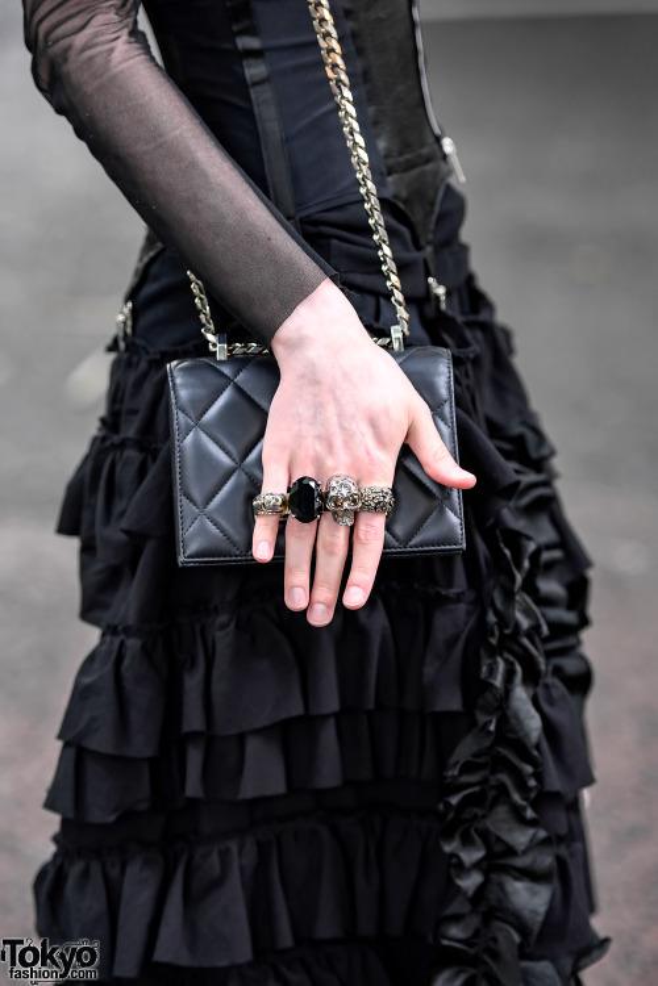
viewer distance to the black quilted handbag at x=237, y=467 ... 1.049 meters
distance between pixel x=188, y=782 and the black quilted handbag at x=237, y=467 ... 0.219 meters
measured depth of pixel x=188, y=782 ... 1.113 meters
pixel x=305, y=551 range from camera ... 1.018 meters
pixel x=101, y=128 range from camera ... 1.009 meters
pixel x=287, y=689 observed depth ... 1.107 meters
